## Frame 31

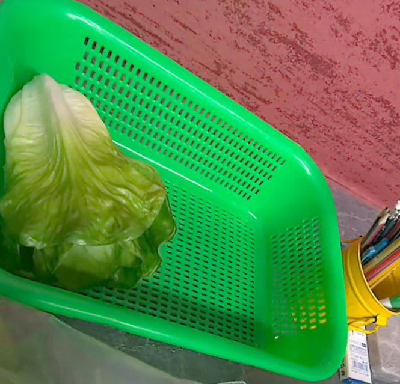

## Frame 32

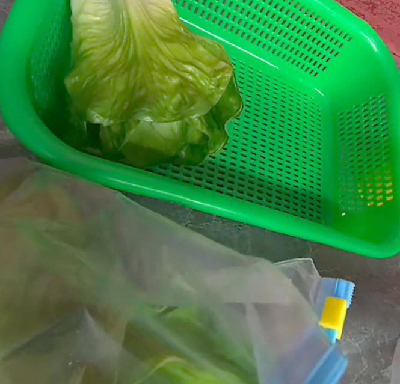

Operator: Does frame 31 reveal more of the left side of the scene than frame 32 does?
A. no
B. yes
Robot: A.
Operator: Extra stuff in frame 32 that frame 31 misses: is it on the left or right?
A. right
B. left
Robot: B.
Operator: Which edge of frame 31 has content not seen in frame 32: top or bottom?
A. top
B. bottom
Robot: A.
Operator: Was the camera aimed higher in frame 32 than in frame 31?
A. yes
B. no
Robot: B.
